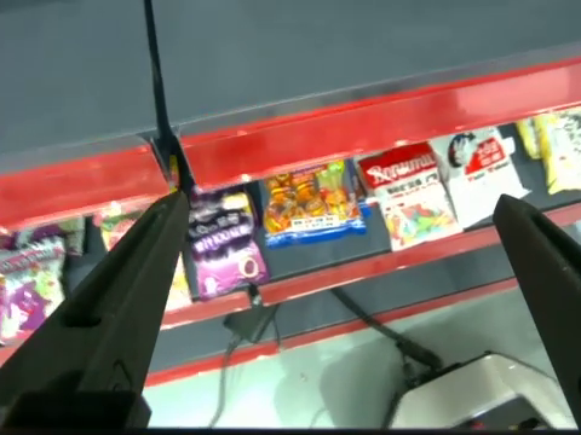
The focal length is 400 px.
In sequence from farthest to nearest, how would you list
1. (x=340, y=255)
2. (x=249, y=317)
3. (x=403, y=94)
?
(x=249, y=317), (x=340, y=255), (x=403, y=94)

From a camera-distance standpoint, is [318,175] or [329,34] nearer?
[329,34]

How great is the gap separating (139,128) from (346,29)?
157 mm

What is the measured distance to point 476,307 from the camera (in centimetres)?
108.0

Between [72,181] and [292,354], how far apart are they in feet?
2.981

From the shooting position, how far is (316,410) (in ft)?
3.376

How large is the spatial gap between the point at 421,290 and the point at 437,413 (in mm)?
297

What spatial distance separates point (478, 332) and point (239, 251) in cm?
79.2

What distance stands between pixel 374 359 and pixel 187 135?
3.161 ft

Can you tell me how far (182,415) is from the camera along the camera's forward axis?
1039mm

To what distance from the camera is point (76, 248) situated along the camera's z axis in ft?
2.191

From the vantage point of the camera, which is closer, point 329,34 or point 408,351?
point 329,34

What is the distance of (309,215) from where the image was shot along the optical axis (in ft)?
2.076

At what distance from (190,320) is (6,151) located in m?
0.442

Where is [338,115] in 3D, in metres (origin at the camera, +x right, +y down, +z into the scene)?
(0.032, -0.067, 0.258)

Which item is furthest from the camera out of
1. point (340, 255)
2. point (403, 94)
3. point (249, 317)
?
point (249, 317)

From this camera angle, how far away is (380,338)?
1070 mm

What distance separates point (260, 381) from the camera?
1.055 metres

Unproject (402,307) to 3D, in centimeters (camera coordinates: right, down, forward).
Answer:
(29.4, 23.8, 100.8)

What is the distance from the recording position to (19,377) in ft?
0.220

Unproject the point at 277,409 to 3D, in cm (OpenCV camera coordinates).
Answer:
(-3.3, 51.1, 103.5)

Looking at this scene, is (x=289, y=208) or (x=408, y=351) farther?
(x=408, y=351)

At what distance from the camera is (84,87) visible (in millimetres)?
271
